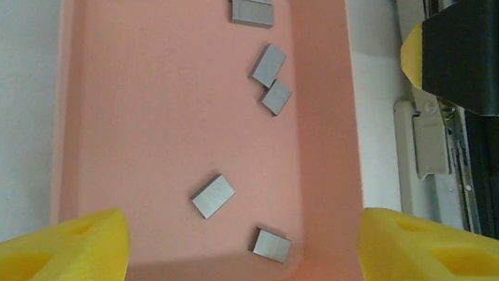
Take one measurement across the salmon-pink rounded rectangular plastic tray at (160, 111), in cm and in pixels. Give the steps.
Physical span ~ 13.0 cm
Opposite edges: (58, 106), (354, 106)
Span in pixels = 354 - 58 = 296 px
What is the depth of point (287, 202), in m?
0.201
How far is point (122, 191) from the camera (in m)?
0.170
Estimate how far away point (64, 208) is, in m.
0.152
